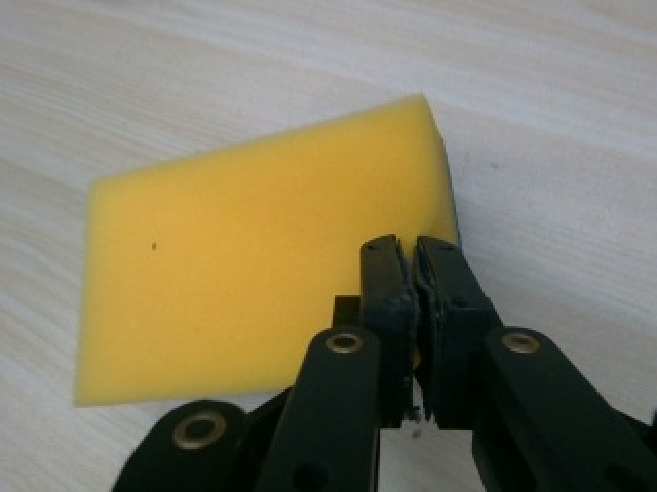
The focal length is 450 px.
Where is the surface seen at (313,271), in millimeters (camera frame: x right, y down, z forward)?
(-4, 7, 127)

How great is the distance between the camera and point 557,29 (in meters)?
0.155

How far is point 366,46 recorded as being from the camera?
176mm

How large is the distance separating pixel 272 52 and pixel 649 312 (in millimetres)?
168

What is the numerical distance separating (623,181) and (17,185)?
9.42 inches

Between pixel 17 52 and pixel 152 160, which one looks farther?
pixel 17 52

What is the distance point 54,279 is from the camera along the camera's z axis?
0.185 metres

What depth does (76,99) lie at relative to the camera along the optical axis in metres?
0.210

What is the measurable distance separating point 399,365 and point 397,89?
12.1 centimetres

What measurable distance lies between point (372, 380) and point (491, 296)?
0.087 m

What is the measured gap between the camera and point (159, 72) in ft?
0.660

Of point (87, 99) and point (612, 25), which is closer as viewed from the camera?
point (612, 25)

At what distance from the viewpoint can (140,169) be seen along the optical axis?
181 millimetres

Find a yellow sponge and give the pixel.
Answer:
(243, 269)

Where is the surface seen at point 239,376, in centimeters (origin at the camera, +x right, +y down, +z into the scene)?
(-2.5, 3.7, 12.8)

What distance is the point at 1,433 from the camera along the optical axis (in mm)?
172

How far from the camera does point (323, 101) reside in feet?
0.571

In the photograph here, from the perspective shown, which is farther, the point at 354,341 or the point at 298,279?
the point at 298,279
